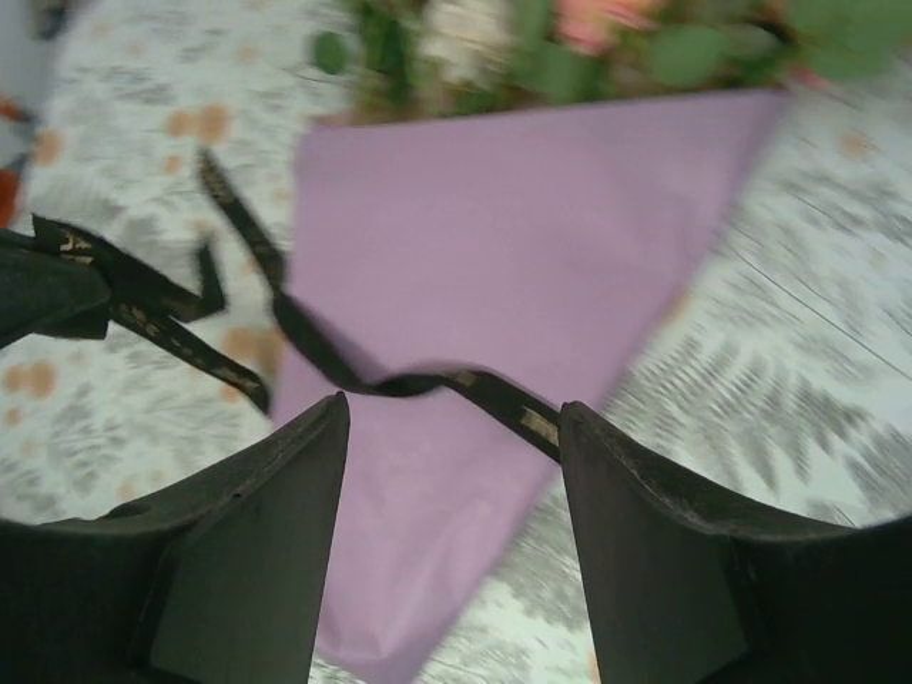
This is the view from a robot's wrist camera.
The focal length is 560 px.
Prompt: Along the approach direction, how far must the gripper still advance to reach the lilac paper seen at (520,245)?
A: 10 cm B: 5 cm C: 19 cm
Response: C

Prompt: What's the remaining forward stroke to the long black fabric ribbon seen at (515,406)?
A: 11 cm B: 7 cm
Response: A

Prompt: how much to nudge the hand left or right for the lilac paper seen at (520,245)
A: 4 cm to the right B: 4 cm to the left
Response: A

Prompt: Please say if the long black fabric ribbon seen at (515,406) is on the left or right of the tool.
A: left B: right
Response: B

